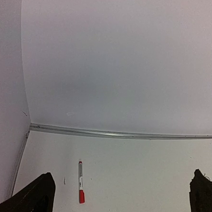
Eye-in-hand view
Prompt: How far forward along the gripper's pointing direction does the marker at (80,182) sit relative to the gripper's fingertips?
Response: about 22.5 cm

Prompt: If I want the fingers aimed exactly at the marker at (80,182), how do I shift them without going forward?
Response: left by 12.8 cm, down by 31.7 cm

